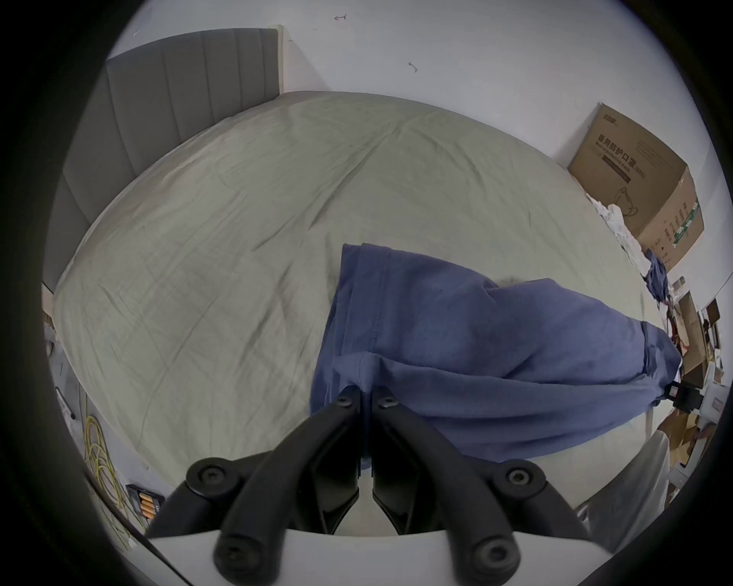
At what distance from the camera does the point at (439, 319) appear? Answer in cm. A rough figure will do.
14 cm
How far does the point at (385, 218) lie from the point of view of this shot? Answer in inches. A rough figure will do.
8 in
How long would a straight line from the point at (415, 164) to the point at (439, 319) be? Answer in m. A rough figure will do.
0.25 m
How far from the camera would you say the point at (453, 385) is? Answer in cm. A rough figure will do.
12 cm
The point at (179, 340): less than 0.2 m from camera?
yep
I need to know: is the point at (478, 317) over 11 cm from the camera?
yep
